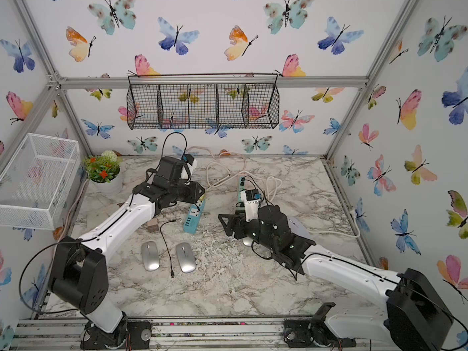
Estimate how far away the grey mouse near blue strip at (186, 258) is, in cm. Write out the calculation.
Edge pixels: (182, 242), (190, 273)
Real span ≈ 11.1 cm
Apparent span = √((190 - 182)² + (273 - 242)²) = 32 px
Focal length ≈ 250 px
Depth = focal length · real span / apparent span = 250 · 11.1 / 32 = 86.7 cm
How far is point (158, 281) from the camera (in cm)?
86.0
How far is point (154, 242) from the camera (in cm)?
94.8
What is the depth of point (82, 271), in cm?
43.6
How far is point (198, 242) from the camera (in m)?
0.949
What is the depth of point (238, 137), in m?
1.205
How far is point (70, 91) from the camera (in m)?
1.008
